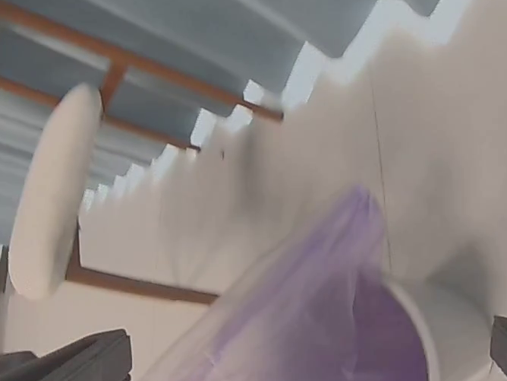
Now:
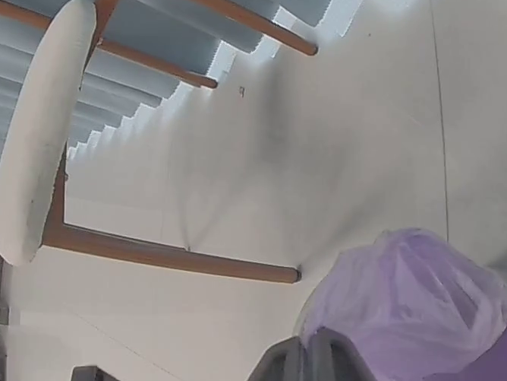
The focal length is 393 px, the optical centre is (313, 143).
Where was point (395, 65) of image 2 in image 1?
[344, 126]
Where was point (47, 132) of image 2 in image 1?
[67, 192]
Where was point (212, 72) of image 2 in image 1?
[195, 138]
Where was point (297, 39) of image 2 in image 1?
[265, 110]
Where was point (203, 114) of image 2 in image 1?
[189, 173]
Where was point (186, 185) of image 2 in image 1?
[177, 238]
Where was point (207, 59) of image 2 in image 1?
[190, 127]
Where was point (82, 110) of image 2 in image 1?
[79, 174]
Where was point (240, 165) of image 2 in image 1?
[223, 217]
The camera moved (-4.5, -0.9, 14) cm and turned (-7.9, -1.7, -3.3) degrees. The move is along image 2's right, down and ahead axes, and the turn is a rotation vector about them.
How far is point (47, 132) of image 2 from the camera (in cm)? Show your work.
Match in image 1: (67, 192)
Lens distortion: too large to triangulate
Depth by eye ≈ 38.4 cm
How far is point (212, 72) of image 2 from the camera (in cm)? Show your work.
Match in image 1: (195, 138)
Lens distortion: small
Without the rotation = (195, 138) rotated by (7.9, 1.7, 3.3) degrees = (208, 77)
Disparity in y = 77 - 72 = 5 px, too small to triangulate
Depth by eye ≈ 103.1 cm
